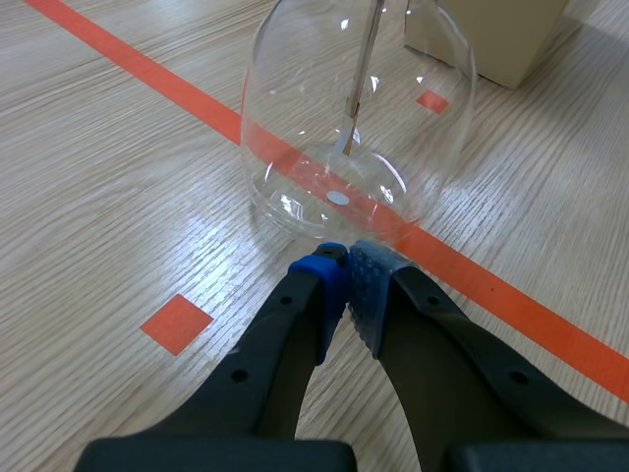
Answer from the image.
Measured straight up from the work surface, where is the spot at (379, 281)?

The spot at (379, 281) is 5.6 centimeters above the work surface.

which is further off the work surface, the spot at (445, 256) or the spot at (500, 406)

The one that's higher is the spot at (500, 406).

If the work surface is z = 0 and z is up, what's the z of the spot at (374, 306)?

Measured up from the work surface, the spot at (374, 306) is at 4.9 centimeters.

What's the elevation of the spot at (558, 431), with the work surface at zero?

Relative to the work surface, the height of the spot at (558, 431) is 8.9 centimeters.

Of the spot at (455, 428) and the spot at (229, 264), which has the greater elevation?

Of the spot at (455, 428) and the spot at (229, 264), the spot at (455, 428) is higher.

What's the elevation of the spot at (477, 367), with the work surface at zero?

The spot at (477, 367) is 8.0 centimeters above the work surface.

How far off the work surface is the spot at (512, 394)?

Measured up from the work surface, the spot at (512, 394) is at 8.4 centimeters.

